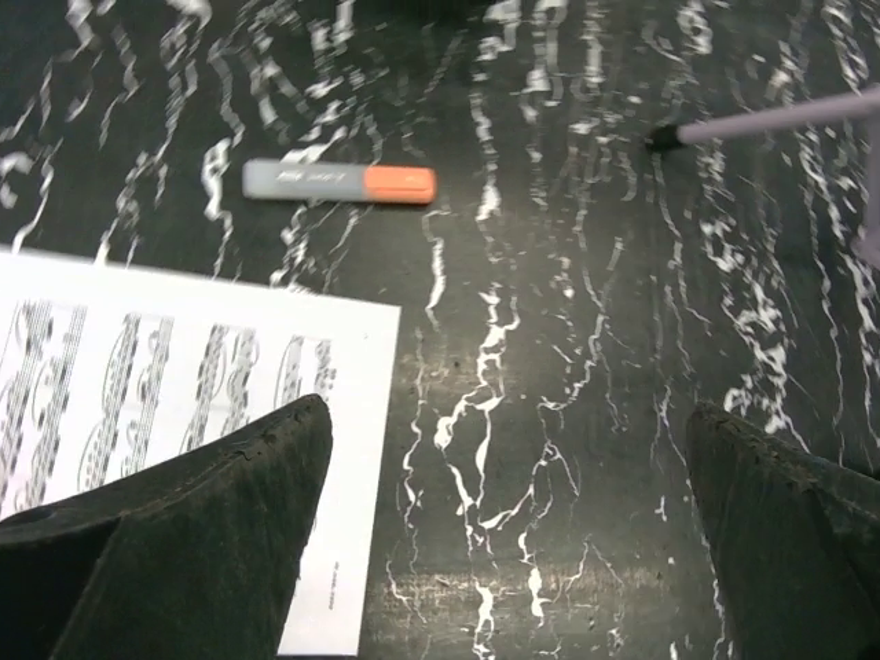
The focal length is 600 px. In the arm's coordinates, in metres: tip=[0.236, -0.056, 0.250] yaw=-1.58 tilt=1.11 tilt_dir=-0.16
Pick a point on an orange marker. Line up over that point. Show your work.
Orange marker: pixel (330, 182)
Where the gripper would land: (407, 439)
Gap right in the picture ≈ -0.056 m
Gap up in the picture ≈ 0.160 m
Picture right, in the arm's axes = (cos(yaw), sin(yaw)) = (cos(-1.58), sin(-1.58)) = (-0.009, -1.000)
Picture up, in the arm's axes = (-sin(yaw), cos(yaw)) = (1.000, -0.009)
Move = gap right × picture right + gap up × picture up = -0.056 × (-0.009, -1.000) + 0.160 × (1.000, -0.009) = (0.161, 0.055) m
Goal = tip + move = (0.236, -0.056) + (0.161, 0.055) = (0.397, -0.001) m
Length of the move = √(0.161² + 0.055²) = 0.170 m
Already lined up (within 0.02 m)? 0.170 ≥ 0.02, so no
